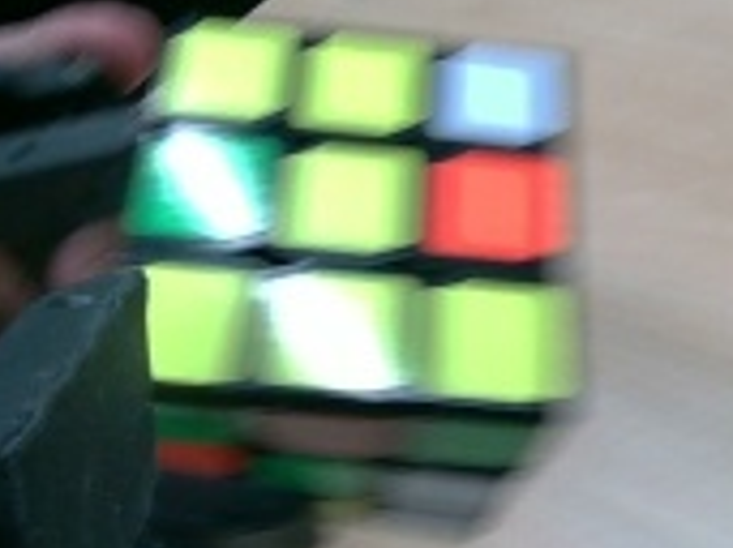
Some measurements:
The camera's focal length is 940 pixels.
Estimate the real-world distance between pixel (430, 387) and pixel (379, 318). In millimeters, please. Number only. 13
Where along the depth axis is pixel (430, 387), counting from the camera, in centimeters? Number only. 12.7
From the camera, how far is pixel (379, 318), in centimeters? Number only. 13.2
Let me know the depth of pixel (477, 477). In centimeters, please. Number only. 14.0
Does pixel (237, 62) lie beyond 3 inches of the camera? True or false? true
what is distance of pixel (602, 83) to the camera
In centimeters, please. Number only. 36.4
